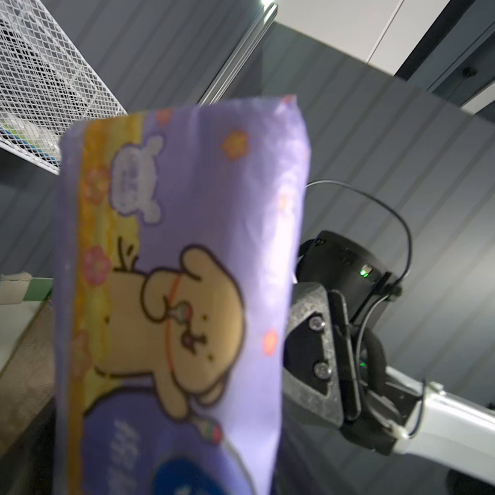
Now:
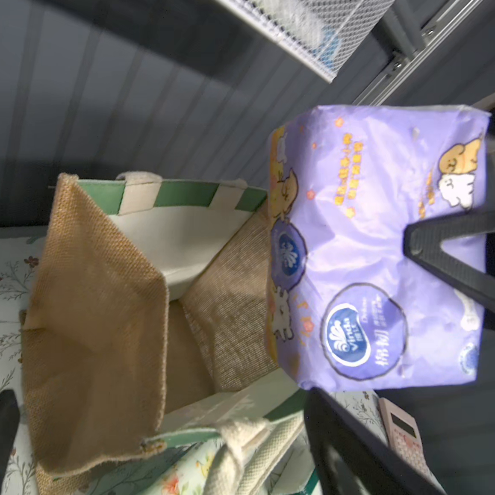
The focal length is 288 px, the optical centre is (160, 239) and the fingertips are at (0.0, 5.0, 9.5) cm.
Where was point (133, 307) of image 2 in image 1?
out of view
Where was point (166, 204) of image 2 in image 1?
out of view
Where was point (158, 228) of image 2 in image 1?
out of view
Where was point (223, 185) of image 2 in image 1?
[5, 280]
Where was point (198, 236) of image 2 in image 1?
out of view
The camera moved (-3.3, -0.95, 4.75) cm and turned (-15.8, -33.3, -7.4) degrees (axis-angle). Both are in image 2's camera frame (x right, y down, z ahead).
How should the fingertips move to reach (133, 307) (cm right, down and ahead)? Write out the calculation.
In image 1: out of view, so can't triangulate
Depth by eye ≈ 20.9 cm
Right of the camera ≈ -1.9 cm
Down from the camera ≈ 4.6 cm
From the fingertips = (right, down, depth) - fingertips = (-1.9, 4.6, 20.9) - (0.0, 5.0, 9.5) = (-1.9, -0.4, 11.4) cm
Would the fingertips close on that exact spot? no
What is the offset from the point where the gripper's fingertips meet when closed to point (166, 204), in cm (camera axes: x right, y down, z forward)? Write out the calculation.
In image 1: out of view, so can't triangulate
Depth by eye ≈ 26.9 cm
Right of the camera ≈ 0.6 cm
Down from the camera ≈ -3.1 cm
From the fingertips = (right, down, depth) - fingertips = (0.6, -3.1, 26.9) - (0.0, 5.0, 9.5) = (0.6, -8.1, 17.4) cm
Would the fingertips close on that exact spot? no
